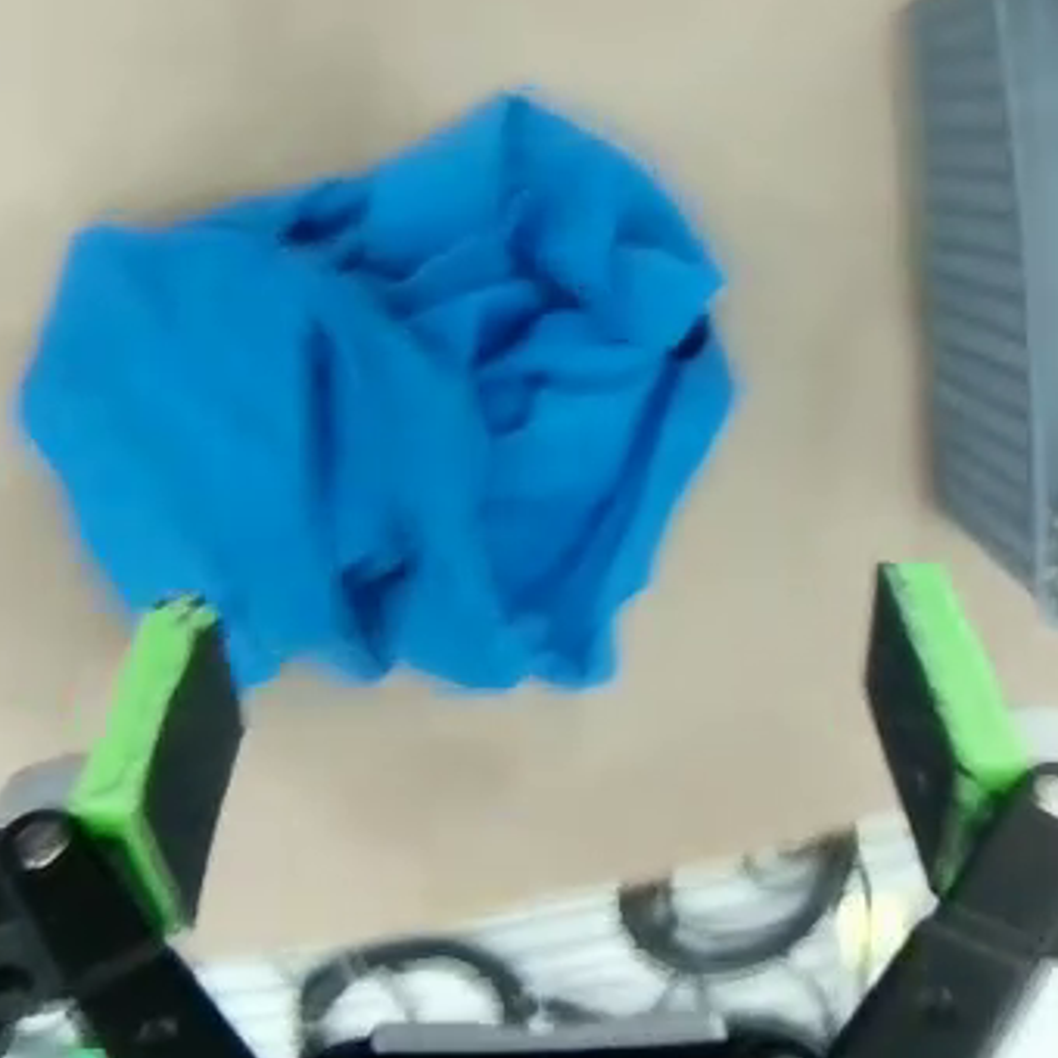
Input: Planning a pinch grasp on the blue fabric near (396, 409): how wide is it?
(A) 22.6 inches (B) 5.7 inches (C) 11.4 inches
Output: (C)
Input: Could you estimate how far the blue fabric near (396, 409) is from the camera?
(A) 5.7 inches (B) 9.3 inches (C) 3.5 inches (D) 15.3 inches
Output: (D)
